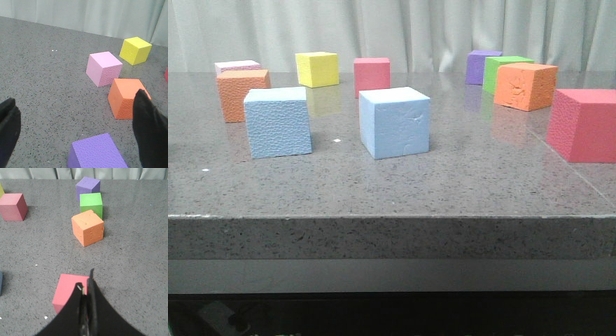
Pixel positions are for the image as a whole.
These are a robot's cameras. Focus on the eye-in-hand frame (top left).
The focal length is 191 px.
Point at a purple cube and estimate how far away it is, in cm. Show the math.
Pixel: (96, 156)
Opposite edges: (69, 153), (120, 153)
Size in the image = 120 - 69 = 51 px
Physical size ≈ 7.1 cm
Distance from the camera = focal length · physical size / size in the image = 191 · 7.1 / 51 = 26.6 cm
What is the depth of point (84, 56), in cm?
57.4
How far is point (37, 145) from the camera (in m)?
0.318
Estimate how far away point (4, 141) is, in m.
0.086
